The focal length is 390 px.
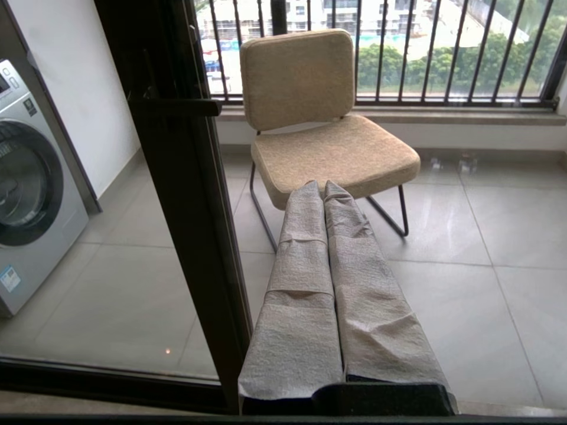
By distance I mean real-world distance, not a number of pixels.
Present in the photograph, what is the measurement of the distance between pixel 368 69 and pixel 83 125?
1427 millimetres

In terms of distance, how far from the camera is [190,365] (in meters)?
1.29

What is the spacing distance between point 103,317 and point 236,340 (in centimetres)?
85.0

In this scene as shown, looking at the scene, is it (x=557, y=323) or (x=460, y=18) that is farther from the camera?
(x=460, y=18)

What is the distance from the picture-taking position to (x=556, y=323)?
1.30m

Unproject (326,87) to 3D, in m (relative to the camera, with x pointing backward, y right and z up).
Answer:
(-1.688, 0.190, 0.542)

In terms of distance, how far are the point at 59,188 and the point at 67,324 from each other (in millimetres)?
535

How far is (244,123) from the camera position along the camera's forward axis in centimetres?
213.6

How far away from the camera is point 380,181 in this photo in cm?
141.4

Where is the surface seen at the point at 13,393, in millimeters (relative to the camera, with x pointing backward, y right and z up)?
(-1234, -872, -585)

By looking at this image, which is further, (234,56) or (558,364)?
(234,56)

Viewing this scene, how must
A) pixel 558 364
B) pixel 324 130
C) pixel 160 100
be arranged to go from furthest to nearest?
1. pixel 324 130
2. pixel 558 364
3. pixel 160 100

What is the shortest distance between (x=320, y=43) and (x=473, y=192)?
1011 millimetres

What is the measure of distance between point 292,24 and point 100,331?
164.6cm

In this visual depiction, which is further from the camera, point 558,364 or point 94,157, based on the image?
point 94,157

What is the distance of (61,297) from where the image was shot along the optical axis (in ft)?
5.11

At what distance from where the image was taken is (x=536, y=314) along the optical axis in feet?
4.37

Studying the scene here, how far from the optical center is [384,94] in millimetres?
2088

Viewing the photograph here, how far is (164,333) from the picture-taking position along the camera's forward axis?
1.40 metres

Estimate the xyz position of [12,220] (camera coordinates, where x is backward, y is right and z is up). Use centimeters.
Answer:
(-139.2, -97.7, -3.0)

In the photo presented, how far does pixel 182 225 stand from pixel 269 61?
113.2cm

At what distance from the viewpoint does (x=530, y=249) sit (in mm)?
1556

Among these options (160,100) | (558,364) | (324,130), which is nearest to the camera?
(160,100)
